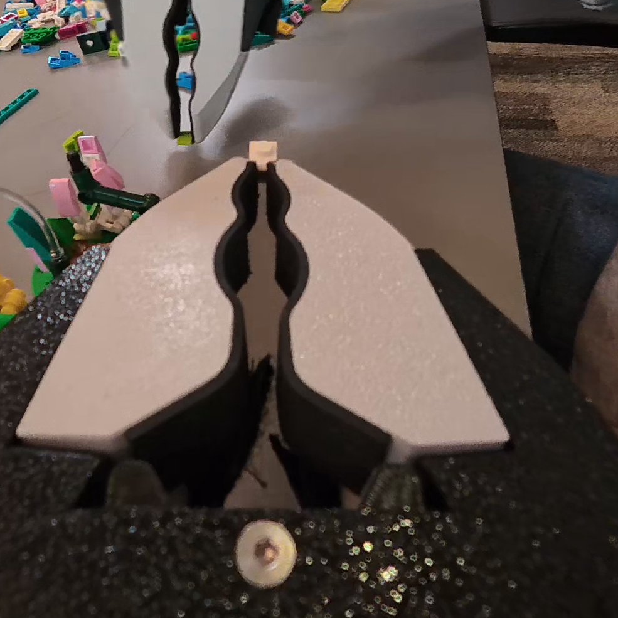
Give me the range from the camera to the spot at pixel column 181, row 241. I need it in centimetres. 9.4 cm
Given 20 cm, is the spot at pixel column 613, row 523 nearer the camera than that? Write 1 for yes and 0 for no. 1
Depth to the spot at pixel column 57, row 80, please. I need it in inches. 13.2 in
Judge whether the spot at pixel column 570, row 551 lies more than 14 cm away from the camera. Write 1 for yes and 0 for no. 0
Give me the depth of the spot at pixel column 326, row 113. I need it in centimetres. 28.9 cm
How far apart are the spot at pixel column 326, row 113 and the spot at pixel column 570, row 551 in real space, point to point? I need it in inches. 10.6 in
